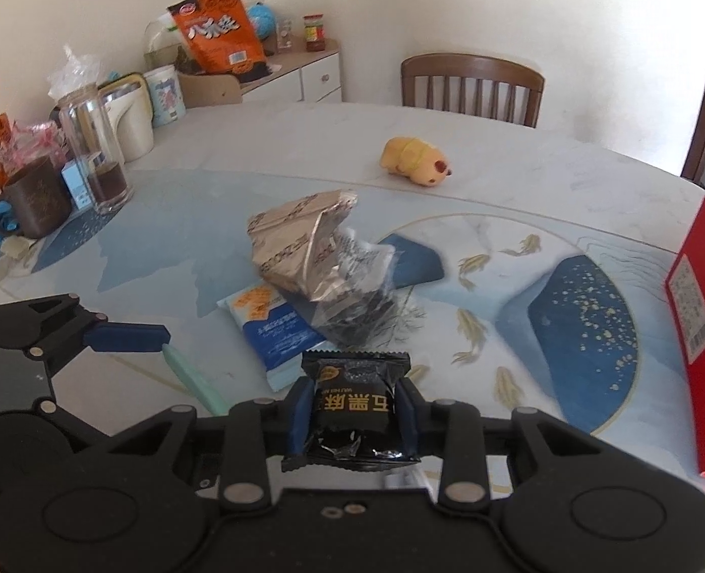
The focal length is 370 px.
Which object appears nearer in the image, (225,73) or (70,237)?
(70,237)

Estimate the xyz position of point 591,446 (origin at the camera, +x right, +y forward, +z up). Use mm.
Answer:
(53, 65, -35)

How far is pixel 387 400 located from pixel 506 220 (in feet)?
0.956

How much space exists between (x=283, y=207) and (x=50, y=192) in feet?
1.346

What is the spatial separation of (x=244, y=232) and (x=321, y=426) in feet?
0.917

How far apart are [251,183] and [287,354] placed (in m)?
0.278

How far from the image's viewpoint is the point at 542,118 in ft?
3.458

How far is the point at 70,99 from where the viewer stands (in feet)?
1.066

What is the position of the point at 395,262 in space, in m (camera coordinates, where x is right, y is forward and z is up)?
(0.036, 0.317, 0.020)

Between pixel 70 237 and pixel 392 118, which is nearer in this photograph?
pixel 70 237

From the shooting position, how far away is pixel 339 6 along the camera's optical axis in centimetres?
101.8

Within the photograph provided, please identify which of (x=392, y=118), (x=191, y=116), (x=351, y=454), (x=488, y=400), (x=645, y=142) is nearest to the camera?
(x=351, y=454)

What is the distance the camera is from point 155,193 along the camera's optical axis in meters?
0.451

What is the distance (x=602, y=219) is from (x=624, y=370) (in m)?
0.214

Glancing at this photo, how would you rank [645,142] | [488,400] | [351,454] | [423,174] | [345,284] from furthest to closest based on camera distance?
[645,142]
[423,174]
[345,284]
[488,400]
[351,454]

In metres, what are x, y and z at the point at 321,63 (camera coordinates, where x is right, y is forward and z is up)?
(-0.097, 1.038, 0.705)

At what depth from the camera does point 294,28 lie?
110.9cm

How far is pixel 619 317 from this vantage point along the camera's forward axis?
0.257m

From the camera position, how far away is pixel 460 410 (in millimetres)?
91

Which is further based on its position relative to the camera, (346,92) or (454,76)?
(346,92)

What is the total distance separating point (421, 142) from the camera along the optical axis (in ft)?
1.272

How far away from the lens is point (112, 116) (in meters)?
0.475

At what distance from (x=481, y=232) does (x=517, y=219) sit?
0.051 metres
